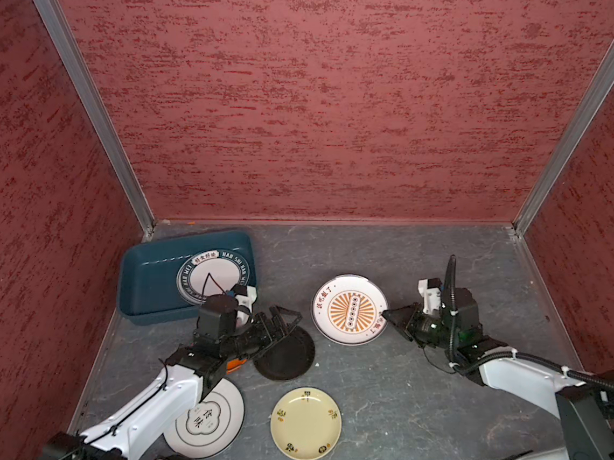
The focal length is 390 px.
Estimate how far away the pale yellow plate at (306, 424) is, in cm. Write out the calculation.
Edge pixels: (270, 424), (343, 424)
True span ≈ 15.8 cm
Apparent span = 343 − 270 = 73 px
Depth = focal length × true span / apparent span = 390 × 15.8 / 73 = 84.4 cm
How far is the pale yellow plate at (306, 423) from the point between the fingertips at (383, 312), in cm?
29.5
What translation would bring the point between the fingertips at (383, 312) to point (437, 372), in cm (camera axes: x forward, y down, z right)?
3.4, 14.6, 13.6
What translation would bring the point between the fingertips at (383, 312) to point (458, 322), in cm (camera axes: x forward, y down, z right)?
-19.6, -1.0, 10.3
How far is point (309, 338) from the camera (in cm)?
97.3
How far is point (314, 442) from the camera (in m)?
0.813
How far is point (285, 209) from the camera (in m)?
1.247
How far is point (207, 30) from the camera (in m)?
0.842
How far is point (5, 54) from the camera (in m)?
0.705
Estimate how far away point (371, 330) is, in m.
0.880
